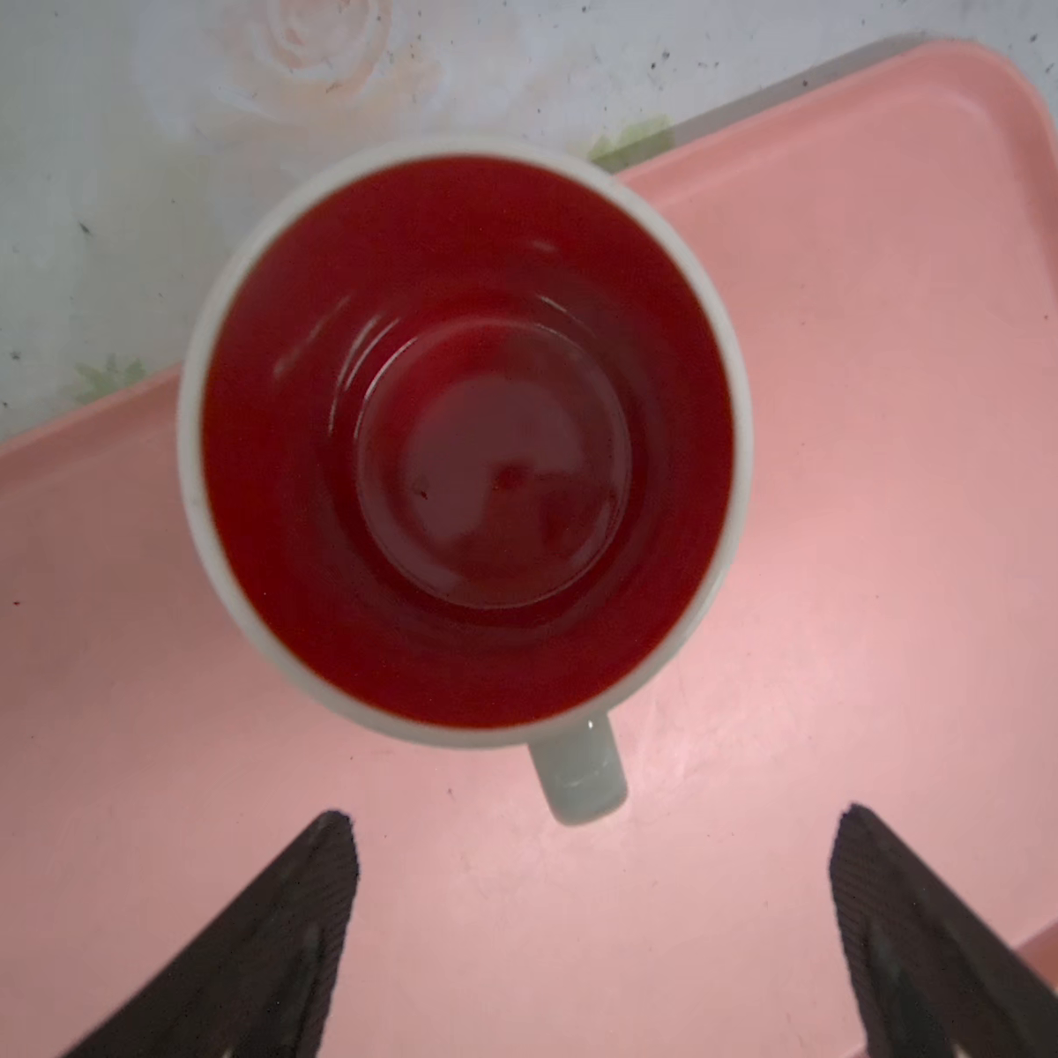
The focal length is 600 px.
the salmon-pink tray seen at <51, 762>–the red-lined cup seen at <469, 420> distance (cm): 14
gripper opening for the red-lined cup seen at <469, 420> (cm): 8
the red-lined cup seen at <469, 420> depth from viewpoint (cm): 16
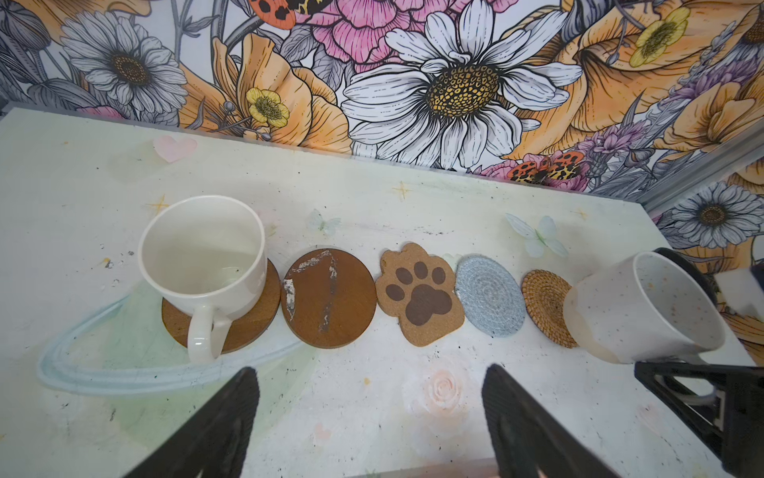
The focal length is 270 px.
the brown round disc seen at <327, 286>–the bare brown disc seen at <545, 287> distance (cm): 33
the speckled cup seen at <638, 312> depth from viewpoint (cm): 25
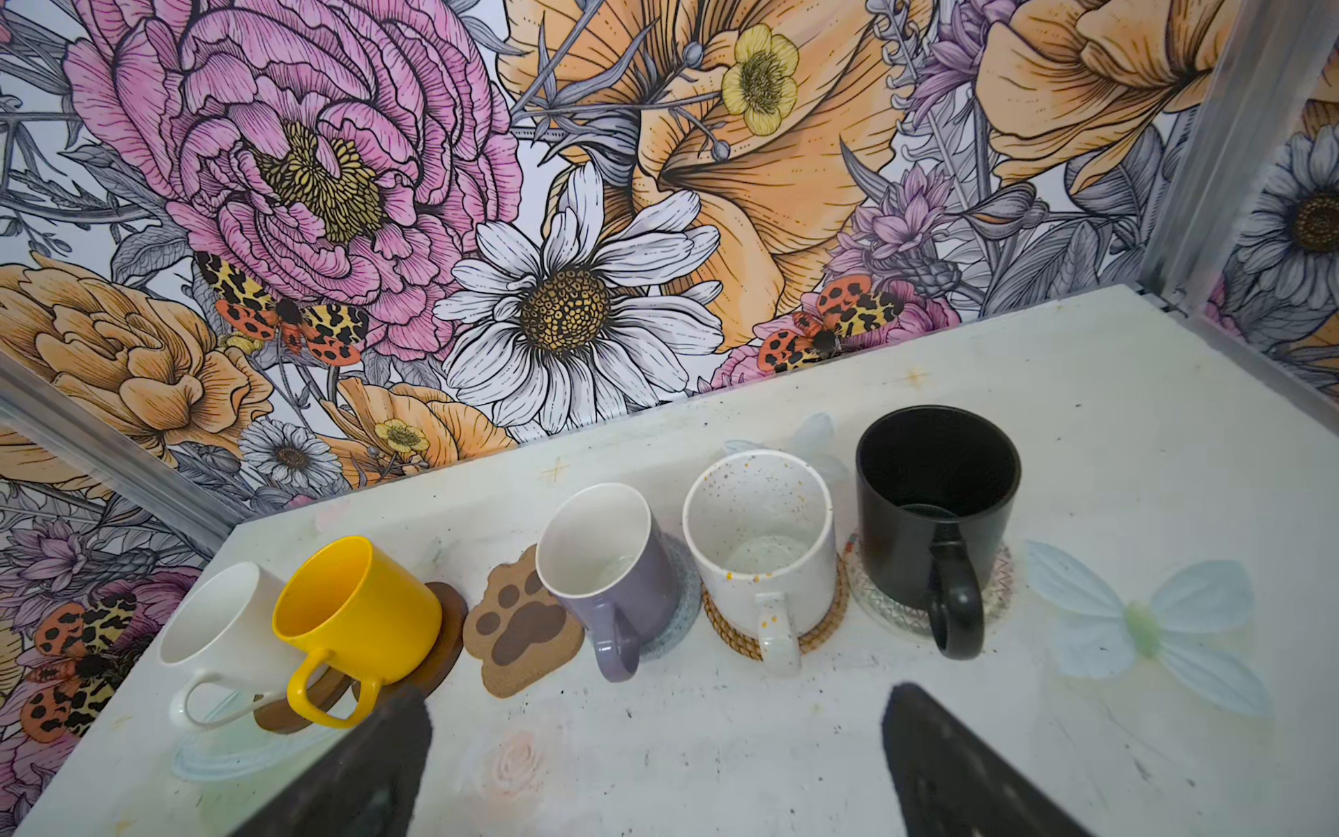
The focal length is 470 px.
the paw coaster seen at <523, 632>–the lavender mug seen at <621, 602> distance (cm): 14
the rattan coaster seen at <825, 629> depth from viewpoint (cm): 32
